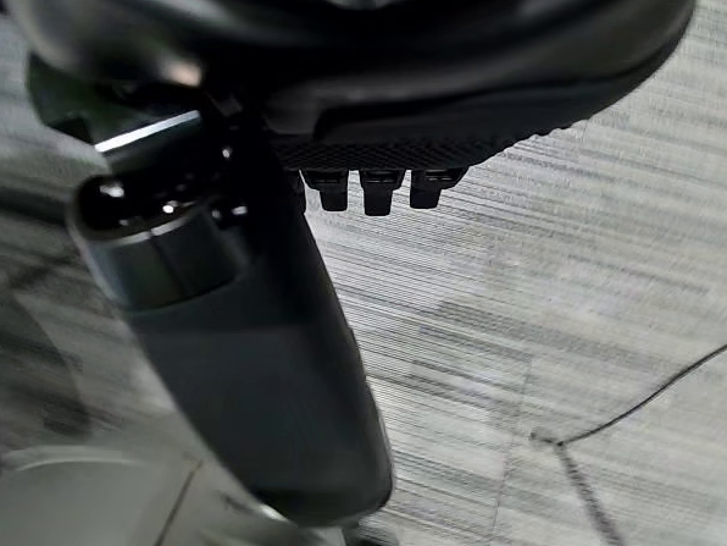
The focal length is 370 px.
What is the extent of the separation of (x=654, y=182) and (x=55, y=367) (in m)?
1.09

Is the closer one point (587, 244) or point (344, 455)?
point (344, 455)

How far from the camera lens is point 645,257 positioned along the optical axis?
610 millimetres

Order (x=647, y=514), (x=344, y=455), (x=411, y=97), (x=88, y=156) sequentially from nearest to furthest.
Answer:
(x=411, y=97)
(x=344, y=455)
(x=647, y=514)
(x=88, y=156)

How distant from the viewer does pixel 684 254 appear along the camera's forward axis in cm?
60.6

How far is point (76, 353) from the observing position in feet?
2.13

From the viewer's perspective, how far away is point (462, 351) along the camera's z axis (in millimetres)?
614

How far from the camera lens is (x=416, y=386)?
2.013 ft

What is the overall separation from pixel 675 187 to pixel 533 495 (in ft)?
1.81

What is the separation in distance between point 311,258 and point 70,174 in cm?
86.4

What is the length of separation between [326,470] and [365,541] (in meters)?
0.65

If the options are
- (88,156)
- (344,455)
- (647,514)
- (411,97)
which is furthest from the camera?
(88,156)

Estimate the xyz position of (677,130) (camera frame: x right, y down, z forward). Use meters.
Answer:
(0.523, -0.237, 0.631)

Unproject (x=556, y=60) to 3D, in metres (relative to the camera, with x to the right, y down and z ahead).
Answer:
(0.027, -0.029, 0.052)

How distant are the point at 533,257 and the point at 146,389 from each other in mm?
704

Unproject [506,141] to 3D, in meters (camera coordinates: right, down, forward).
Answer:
(0.029, -0.026, 0.076)

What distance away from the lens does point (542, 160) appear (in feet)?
2.10

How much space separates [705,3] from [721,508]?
84.5cm

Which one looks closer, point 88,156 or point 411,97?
point 411,97

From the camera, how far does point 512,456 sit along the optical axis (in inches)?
23.38

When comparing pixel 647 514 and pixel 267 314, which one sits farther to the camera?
pixel 647 514

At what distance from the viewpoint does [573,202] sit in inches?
24.68

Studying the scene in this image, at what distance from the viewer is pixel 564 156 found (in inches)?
25.10
